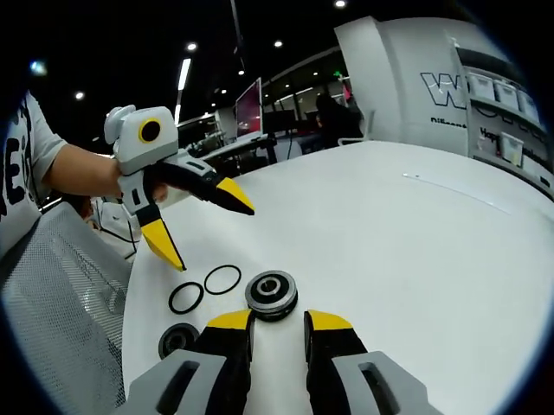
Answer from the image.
lens-to-point <306, 98> distance - 332.4 cm.
Euclidean distance point <274, 177> to point <210, 251> - 31.3 cm.
proximity winner point <150, 308> vs point <274, 177> - Point <150, 308>.
depth diff point <406, 219> - point <136, 142> - 7.5 cm.
camera range gap point <390, 169> over point <210, 251> - 17.1 cm.
range point <136, 142> to point <390, 169> - 52.2 cm.
